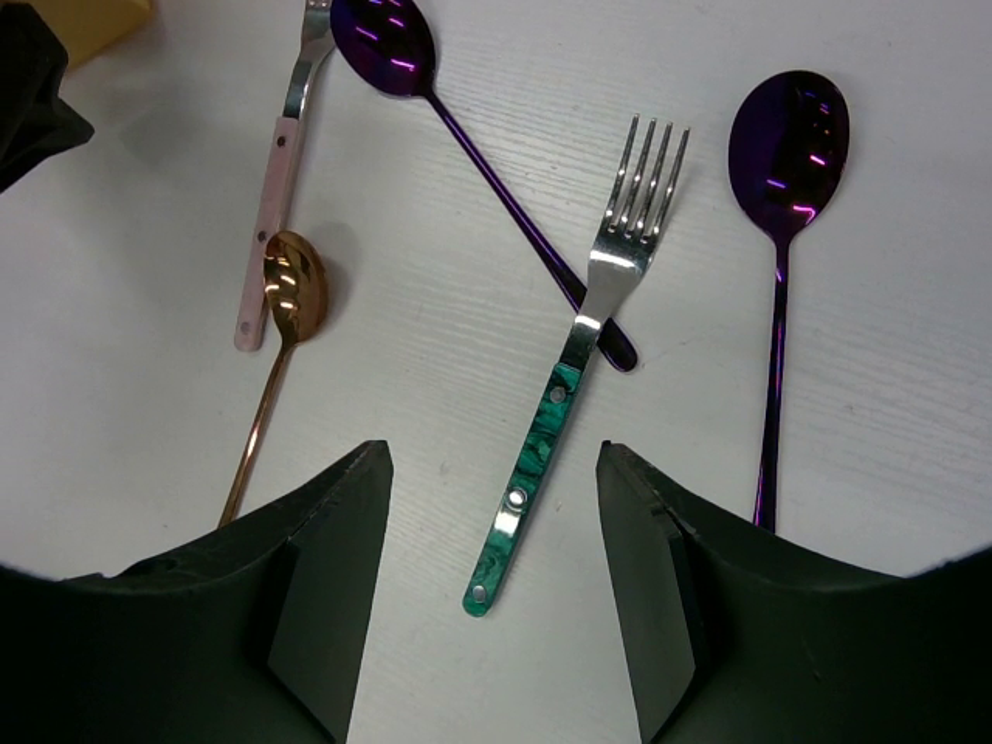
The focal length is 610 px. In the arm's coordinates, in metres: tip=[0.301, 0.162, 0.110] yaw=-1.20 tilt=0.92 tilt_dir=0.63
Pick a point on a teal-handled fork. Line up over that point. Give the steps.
Teal-handled fork: at (543, 465)
Spot straight below the gripper: (580, 425)
Offset right in the image ≈ -0.014 m
Offset up in the image ≈ -0.016 m
Image right, in the arm's axes = (cos(yaw), sin(yaw)) = (cos(-1.20), sin(-1.20)) = (0.362, -0.932)
Image up, in the arm's axes = (-sin(yaw), cos(yaw)) = (0.932, 0.362)
Move = offset right × image right + offset up × image up = -0.014 × (0.362, -0.932) + (-0.016) × (0.932, 0.362) = (-0.020, 0.007) m
Target = tip + move = (0.301, 0.162) + (-0.020, 0.007) = (0.281, 0.169) m
Length of the move = √((-0.020)² + 0.007²) = 0.021 m
Lined up before moving (within 0.02 m)? 0.021 ≥ 0.02, so no
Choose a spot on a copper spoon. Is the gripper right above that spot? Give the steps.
Copper spoon: at (296, 290)
Spot straight below the gripper: (580, 425)
Offset right in the image ≈ -0.122 m
Offset up in the image ≈ 0.059 m
Image right, in the arm's axes = (cos(yaw), sin(yaw)) = (cos(-1.20), sin(-1.20)) = (0.362, -0.932)
Image up, in the arm's axes = (-sin(yaw), cos(yaw)) = (0.932, 0.362)
Move = offset right × image right + offset up × image up = -0.122 × (0.362, -0.932) + 0.059 × (0.932, 0.362) = (0.011, 0.135) m
Target = tip + move = (0.301, 0.162) + (0.011, 0.135) = (0.312, 0.297) m
Length of the move = √(0.011² + 0.135²) = 0.135 m
Lined up (within 0.02 m)? 0.135 ≥ 0.02, so no
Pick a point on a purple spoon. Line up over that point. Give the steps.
Purple spoon: at (405, 55)
Spot straight below the gripper: (580, 425)
Offset right in the image ≈ -0.072 m
Offset up in the image ≈ 0.160 m
Image right, in the arm's axes = (cos(yaw), sin(yaw)) = (cos(-1.20), sin(-1.20)) = (0.362, -0.932)
Image up, in the arm's axes = (-sin(yaw), cos(yaw)) = (0.932, 0.362)
Move = offset right × image right + offset up × image up = -0.072 × (0.362, -0.932) + 0.160 × (0.932, 0.362) = (0.123, 0.125) m
Target = tip + move = (0.301, 0.162) + (0.123, 0.125) = (0.424, 0.287) m
Length of the move = √(0.123² + 0.125²) = 0.175 m
Lined up before moving (within 0.02 m)? 0.175 ≥ 0.02, so no
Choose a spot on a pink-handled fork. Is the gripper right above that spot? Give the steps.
Pink-handled fork: at (272, 194)
Spot straight below the gripper: (580, 425)
Offset right in the image ≈ -0.147 m
Offset up in the image ≈ 0.109 m
Image right, in the arm's axes = (cos(yaw), sin(yaw)) = (cos(-1.20), sin(-1.20)) = (0.362, -0.932)
Image up, in the arm's axes = (-sin(yaw), cos(yaw)) = (0.932, 0.362)
Move = offset right × image right + offset up × image up = -0.147 × (0.362, -0.932) + 0.109 × (0.932, 0.362) = (0.048, 0.176) m
Target = tip + move = (0.301, 0.162) + (0.048, 0.176) = (0.349, 0.338) m
Length of the move = √(0.048² + 0.176²) = 0.182 m
Lined up (within 0.02 m)? 0.182 ≥ 0.02, so no
